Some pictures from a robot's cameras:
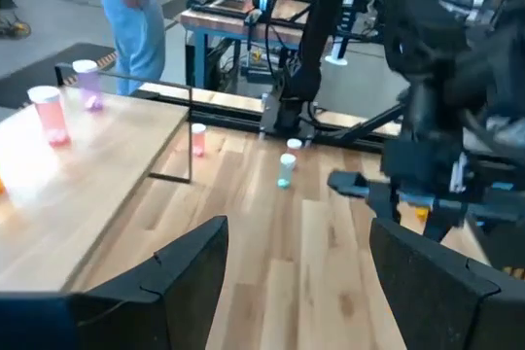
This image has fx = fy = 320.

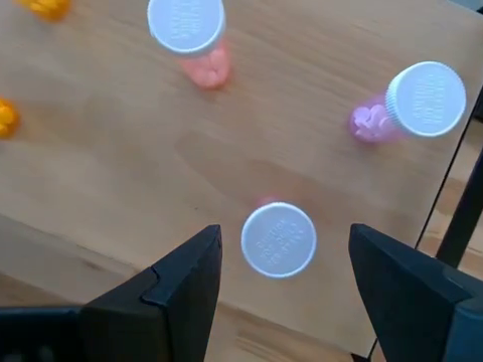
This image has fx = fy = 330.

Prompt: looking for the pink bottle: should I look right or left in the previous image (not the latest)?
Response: Left

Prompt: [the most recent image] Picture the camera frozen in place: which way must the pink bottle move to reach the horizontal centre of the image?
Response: Left

